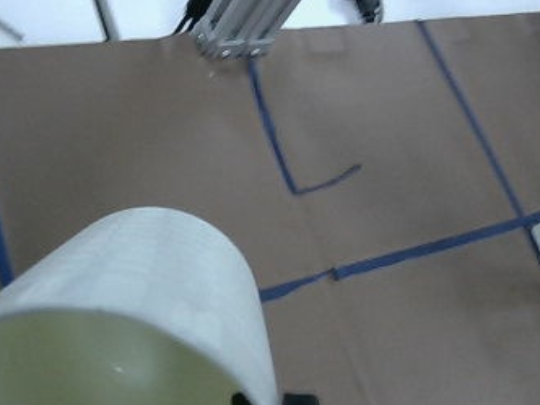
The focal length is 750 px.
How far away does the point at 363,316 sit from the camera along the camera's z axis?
61.7cm

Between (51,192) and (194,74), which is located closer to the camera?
(51,192)

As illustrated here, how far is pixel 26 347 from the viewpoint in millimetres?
196

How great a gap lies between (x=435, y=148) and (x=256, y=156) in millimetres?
200

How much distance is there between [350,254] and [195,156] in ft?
0.50

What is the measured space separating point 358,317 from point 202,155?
7.15 inches

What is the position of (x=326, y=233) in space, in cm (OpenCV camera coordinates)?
(4.7, 2.6, 63.6)

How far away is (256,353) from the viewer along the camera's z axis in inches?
6.08

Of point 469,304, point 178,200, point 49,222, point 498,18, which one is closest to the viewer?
point 49,222

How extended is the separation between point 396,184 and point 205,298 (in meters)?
0.56

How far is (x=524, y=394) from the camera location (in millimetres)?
658

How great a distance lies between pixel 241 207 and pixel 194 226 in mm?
408

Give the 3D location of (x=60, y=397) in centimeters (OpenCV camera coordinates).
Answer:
(-5.5, 5.1, 19.8)

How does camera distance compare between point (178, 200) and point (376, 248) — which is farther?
point (376, 248)

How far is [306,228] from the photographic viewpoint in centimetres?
63.0

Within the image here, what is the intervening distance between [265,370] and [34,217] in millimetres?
408

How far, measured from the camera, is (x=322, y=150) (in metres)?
0.67

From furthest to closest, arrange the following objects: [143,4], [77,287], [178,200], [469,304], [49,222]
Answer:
[143,4] > [469,304] > [178,200] > [49,222] > [77,287]

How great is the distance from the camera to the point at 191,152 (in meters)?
0.61

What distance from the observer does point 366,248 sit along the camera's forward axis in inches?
25.56

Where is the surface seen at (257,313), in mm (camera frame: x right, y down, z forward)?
(-3, 27, 187)

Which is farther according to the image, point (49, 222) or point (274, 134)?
point (274, 134)

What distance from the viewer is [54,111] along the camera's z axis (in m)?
0.57
